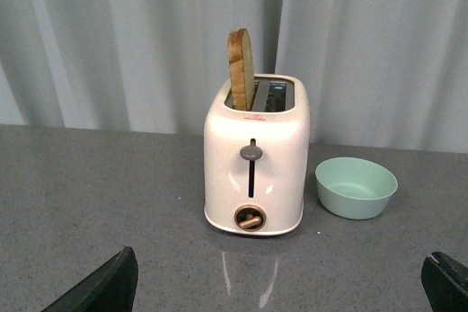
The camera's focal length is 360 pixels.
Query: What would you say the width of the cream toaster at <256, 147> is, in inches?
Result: approx. 5 in
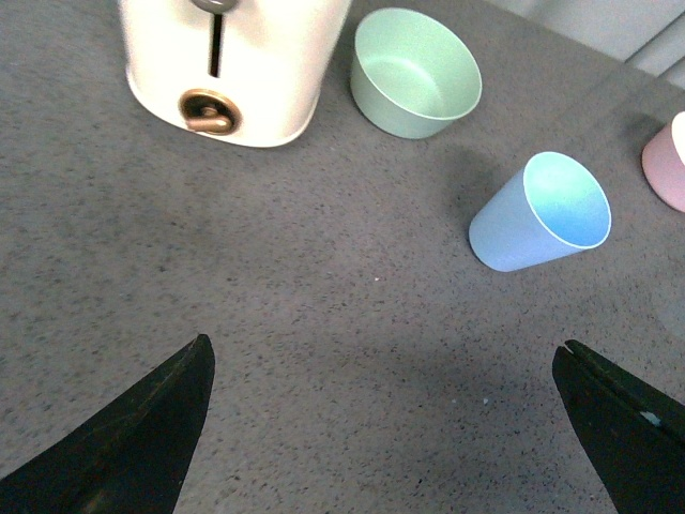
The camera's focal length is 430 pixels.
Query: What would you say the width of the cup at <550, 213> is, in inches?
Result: approx. 3 in
